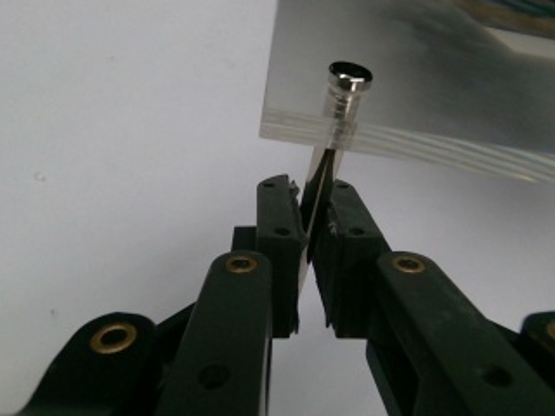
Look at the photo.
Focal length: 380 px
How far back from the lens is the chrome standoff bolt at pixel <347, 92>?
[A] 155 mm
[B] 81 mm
[B] 81 mm
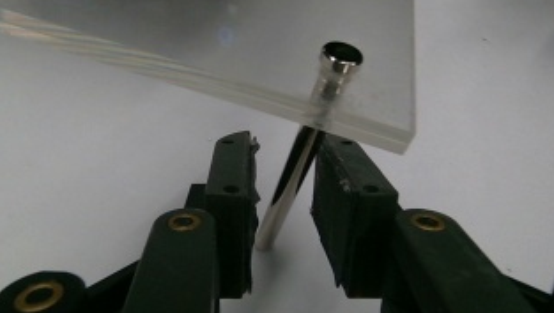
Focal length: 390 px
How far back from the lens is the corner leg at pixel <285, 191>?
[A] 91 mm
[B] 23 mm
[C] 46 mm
[A] 91 mm
